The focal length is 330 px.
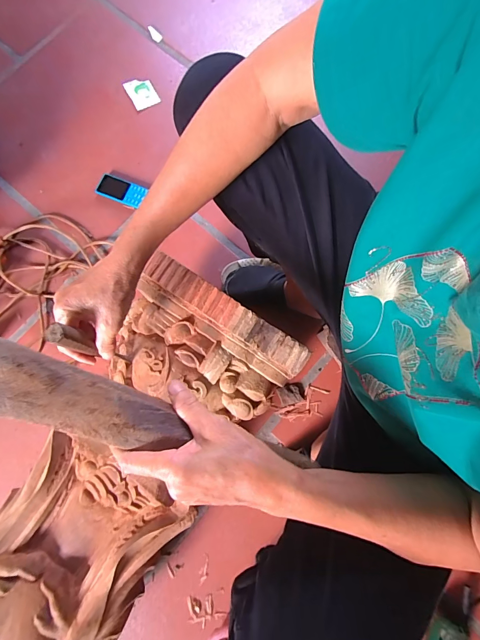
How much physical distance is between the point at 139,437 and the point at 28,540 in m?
0.393

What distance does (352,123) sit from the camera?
230mm

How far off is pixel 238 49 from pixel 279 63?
0.738 m

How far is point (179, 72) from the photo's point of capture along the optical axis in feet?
2.642

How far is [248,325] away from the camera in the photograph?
460 mm

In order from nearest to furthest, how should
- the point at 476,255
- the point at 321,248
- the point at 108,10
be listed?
the point at 476,255 < the point at 321,248 < the point at 108,10

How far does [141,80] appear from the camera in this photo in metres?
0.789

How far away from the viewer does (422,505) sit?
0.936 ft

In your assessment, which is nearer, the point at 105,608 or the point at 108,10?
the point at 105,608

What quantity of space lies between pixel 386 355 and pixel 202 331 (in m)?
0.243

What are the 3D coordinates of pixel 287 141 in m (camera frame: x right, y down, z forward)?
(0.049, -0.187, 0.343)

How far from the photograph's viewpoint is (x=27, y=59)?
2.597 ft

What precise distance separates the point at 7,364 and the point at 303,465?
0.263 meters

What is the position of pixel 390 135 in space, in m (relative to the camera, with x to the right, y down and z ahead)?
(0.103, -0.126, 0.224)

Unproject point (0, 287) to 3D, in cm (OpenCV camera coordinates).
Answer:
(-50.5, -6.9, 69.1)

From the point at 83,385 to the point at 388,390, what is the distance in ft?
0.950

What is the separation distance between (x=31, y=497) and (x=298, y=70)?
1.989 feet

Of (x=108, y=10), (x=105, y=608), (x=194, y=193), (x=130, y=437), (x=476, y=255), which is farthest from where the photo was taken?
(x=108, y=10)

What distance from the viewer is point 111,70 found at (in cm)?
79.1

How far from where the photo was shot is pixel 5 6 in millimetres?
844

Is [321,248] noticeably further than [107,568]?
No

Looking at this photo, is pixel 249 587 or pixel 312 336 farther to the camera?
pixel 312 336

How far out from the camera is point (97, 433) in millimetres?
255
